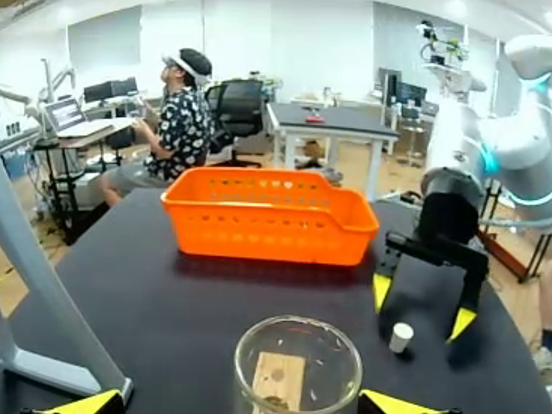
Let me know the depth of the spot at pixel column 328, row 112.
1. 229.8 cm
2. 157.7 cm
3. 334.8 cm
1
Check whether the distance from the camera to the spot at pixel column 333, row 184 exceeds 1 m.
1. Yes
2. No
1
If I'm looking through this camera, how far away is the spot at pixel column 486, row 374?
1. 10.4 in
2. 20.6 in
1
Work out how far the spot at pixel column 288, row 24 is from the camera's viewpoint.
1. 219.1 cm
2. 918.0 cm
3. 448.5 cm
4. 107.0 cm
3
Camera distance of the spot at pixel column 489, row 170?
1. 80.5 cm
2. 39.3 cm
2
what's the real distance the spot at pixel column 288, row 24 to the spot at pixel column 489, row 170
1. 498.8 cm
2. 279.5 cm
1
